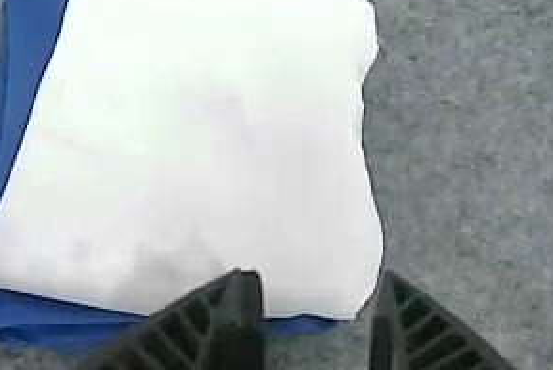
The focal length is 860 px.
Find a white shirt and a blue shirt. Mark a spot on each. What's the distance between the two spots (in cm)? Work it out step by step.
White shirt: pixel (198, 144), depth ≈ 30.5 cm
Blue shirt: pixel (31, 58), depth ≈ 32.2 cm
Gap across the image ≈ 7.1 cm
Depth gap = 32.2 - 30.5 = 1.7 cm
Total distance = √(gap across the image² + depth gap²) = √(7.1² + 1.7²) = 7.3 cm
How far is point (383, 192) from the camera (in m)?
0.353
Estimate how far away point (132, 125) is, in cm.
30.6
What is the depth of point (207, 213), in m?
0.295
